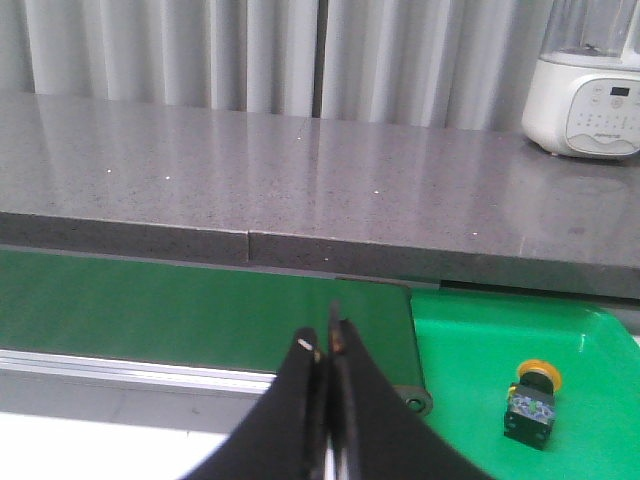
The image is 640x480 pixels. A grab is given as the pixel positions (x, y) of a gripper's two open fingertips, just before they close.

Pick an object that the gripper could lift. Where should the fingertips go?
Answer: [[489, 408], [562, 438]]

